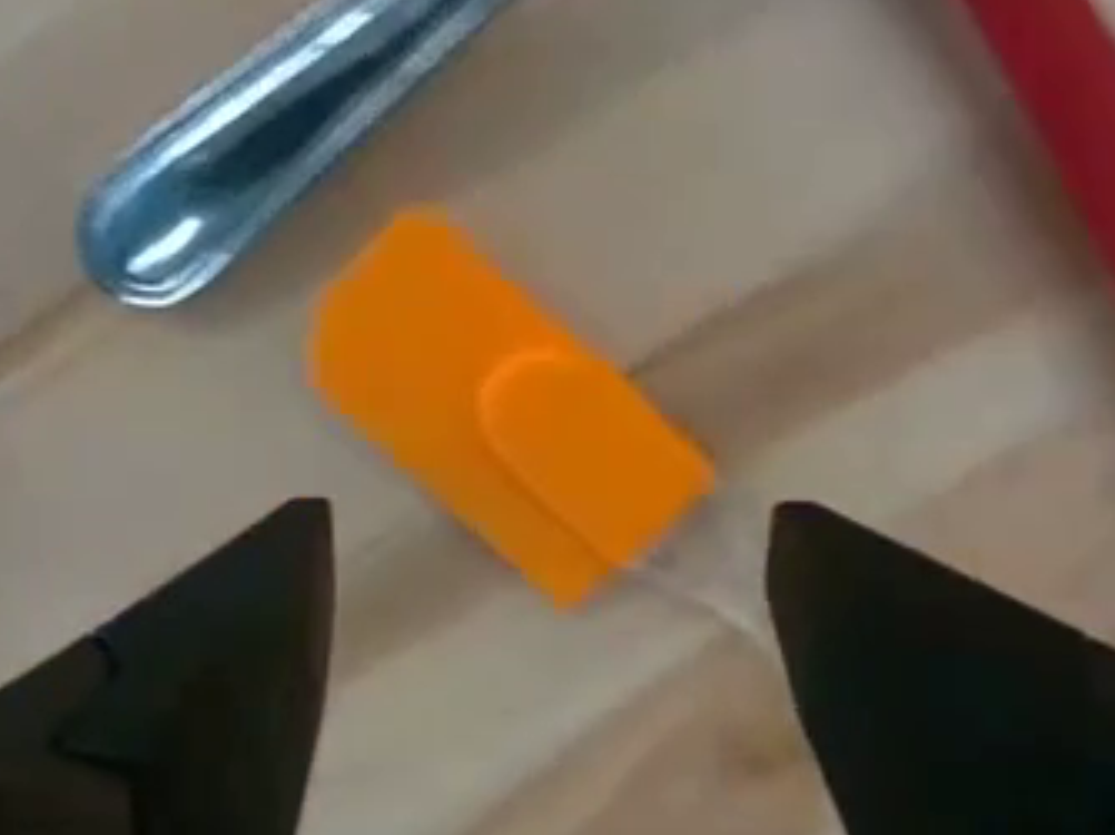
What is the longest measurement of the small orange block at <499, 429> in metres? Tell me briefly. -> About 0.059 m.
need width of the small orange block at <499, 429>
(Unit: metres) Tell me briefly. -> Roughly 0.030 m.
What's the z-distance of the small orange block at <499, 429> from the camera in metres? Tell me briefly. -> 0.154 m from the camera.
